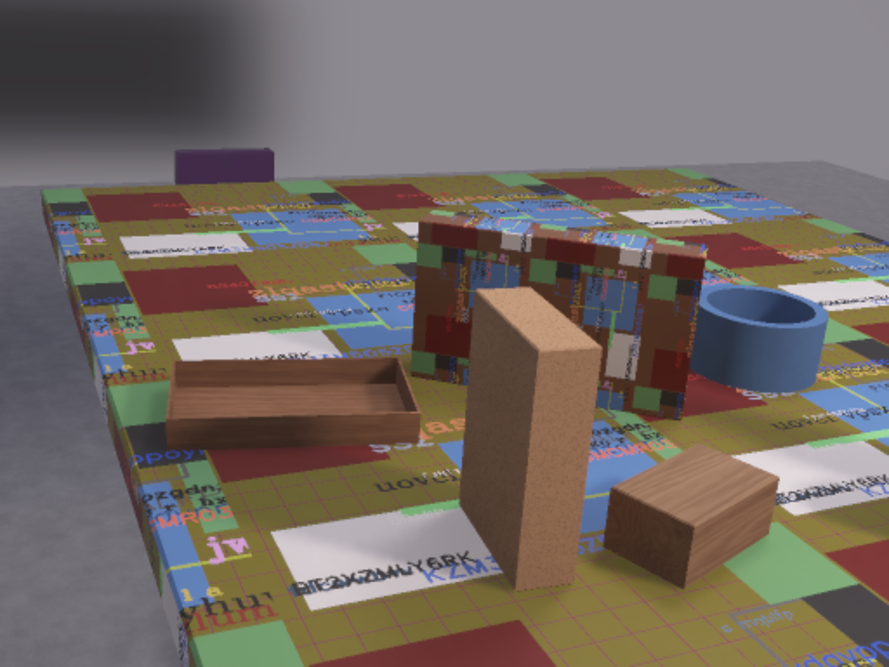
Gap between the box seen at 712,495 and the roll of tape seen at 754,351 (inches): 7
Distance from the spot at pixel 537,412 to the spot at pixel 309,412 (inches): 9
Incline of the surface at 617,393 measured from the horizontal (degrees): 90
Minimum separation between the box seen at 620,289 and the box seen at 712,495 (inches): 4
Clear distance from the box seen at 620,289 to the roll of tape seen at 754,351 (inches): 2
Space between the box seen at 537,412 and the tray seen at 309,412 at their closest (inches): 3
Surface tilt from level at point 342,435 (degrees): 90
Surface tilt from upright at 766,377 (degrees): 0
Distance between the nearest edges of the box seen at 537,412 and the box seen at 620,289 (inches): 6
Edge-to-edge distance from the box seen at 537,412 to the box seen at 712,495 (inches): 1
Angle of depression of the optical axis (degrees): 21
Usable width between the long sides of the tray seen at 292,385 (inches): 3
